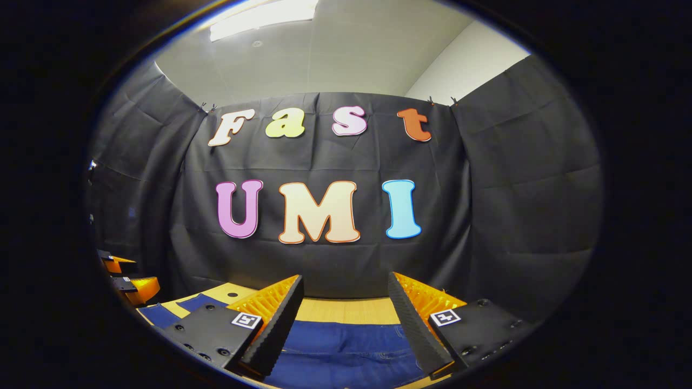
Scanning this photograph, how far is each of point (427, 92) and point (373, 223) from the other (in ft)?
5.820

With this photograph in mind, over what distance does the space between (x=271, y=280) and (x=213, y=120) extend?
1.214m

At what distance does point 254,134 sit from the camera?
0.837 m

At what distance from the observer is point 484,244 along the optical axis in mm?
671

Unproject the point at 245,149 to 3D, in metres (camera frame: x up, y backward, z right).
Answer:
(0.306, -0.800, -0.558)

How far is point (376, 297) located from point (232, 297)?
0.696m

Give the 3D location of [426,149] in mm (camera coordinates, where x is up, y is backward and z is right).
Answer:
(321, -880, 454)

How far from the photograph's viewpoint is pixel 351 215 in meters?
0.755

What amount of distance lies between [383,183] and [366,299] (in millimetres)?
634

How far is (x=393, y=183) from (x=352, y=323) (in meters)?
0.718

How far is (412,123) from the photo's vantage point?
3.060 feet

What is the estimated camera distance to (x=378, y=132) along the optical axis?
2.943ft

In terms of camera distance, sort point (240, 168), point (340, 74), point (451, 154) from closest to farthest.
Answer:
1. point (240, 168)
2. point (451, 154)
3. point (340, 74)

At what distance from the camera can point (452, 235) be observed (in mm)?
755

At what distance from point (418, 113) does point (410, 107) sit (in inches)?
3.21

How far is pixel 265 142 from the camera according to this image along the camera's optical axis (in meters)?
0.826

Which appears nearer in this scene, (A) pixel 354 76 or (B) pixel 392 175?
(B) pixel 392 175

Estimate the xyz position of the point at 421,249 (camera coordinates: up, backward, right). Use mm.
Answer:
(-273, -727, 350)

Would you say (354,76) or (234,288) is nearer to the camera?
(234,288)

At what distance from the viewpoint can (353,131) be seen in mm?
893

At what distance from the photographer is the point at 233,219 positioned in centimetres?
70.5

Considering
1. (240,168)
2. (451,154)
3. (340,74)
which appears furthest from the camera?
(340,74)
